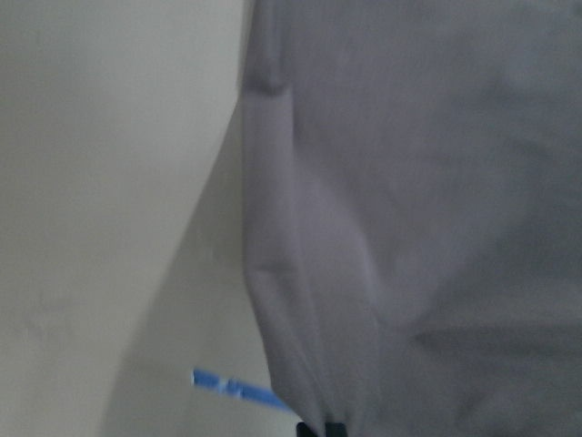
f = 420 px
Query: How far is point column 227, row 199 from where the picture was taken? A rough figure will do. Tell me briefly.
Result: About 30 cm.
Query: Find the real distance, not the image one, between point column 153, row 274 and point column 205, row 130. A rough figure will do. Tell me briefly.
Result: That's roughly 11 cm.
Query: Tell me the distance from the viewpoint to point column 40, row 342. A rough figure will do. Tell me briefly.
Result: I'd estimate 28 cm.
Query: If you measured straight from point column 264, row 85 to point column 187, row 147 with a ruler, what would you get? A rough figure will do. Tell me briefly.
Result: ~8 cm
Query: depth from camera for point column 187, row 147
A rough figure will do. Tell me briefly.
Result: Its depth is about 30 cm.
Query: Checking: how far is point column 293, row 120 from my camera right now? A rough figure will do. Tell me briefly.
Result: 32 cm.
Query: Estimate the distance from the camera to point column 205, row 130. A rough figure will do. Tell me briefly.
Result: Around 30 cm.
